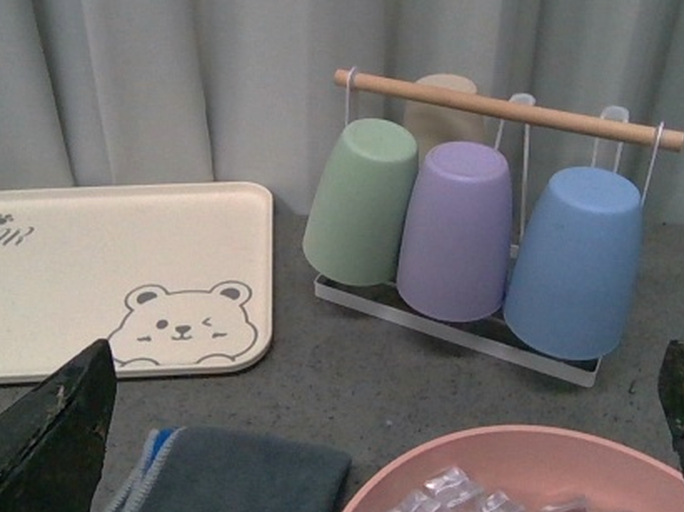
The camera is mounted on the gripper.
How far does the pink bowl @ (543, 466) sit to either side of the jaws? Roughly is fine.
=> 10 cm right
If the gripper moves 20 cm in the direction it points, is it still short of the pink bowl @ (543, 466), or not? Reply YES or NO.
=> NO
